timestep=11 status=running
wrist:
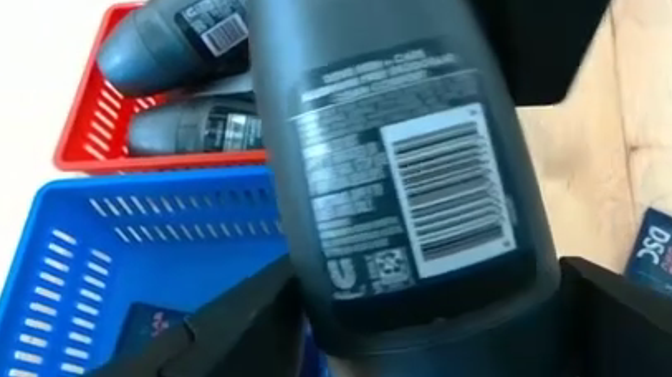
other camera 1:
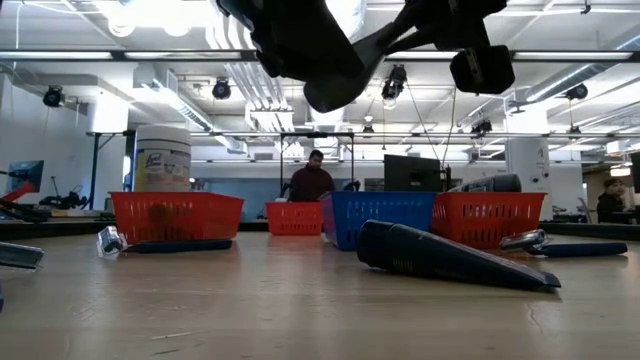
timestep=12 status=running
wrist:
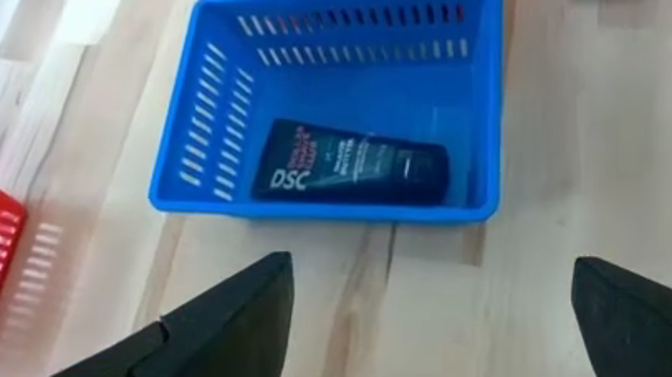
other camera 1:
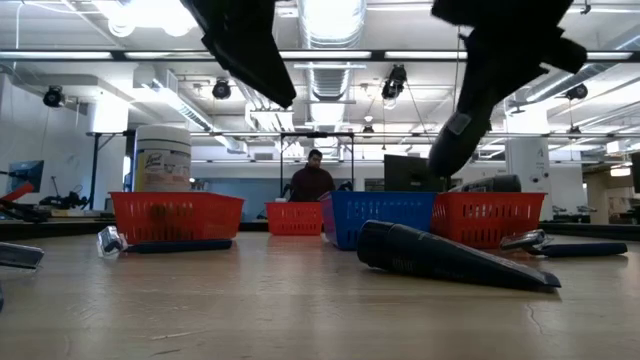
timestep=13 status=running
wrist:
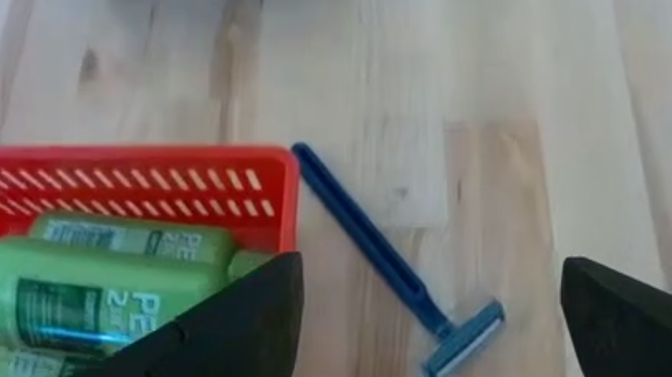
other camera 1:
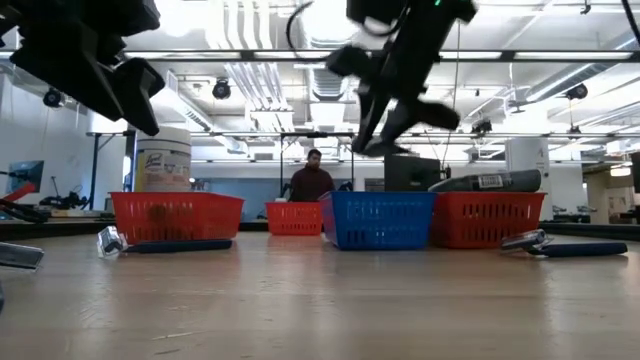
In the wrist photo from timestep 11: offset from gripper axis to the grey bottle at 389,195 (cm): left by 0.9, up by 2.7
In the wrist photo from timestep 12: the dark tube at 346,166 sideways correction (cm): left by 2.9
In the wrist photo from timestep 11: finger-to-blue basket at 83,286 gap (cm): 20.8
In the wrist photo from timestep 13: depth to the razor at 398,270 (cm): 21.2
